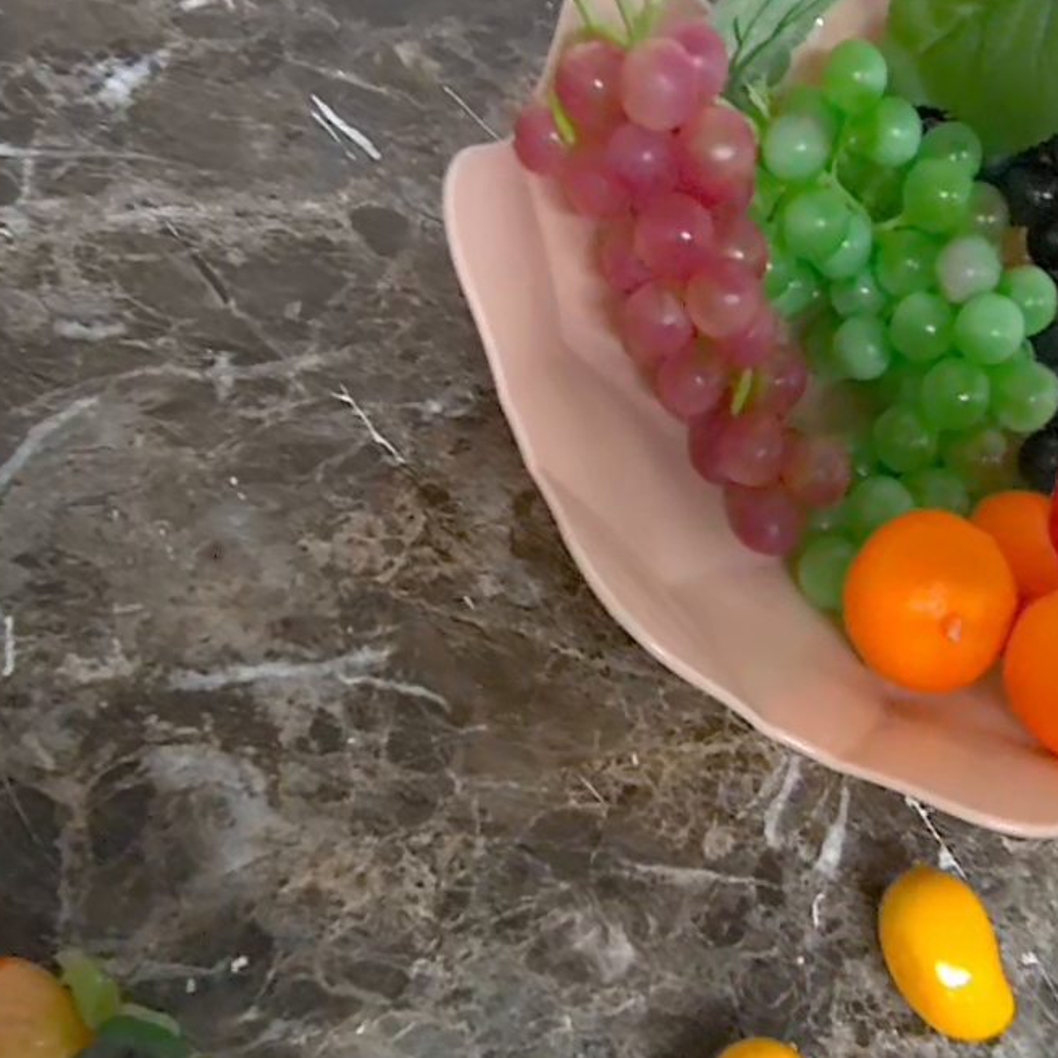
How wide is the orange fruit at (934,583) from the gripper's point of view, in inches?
Approximately 1.6 inches.
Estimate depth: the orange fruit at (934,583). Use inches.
Close to 10.3 inches.
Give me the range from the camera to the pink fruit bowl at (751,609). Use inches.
10.9 inches from the camera.
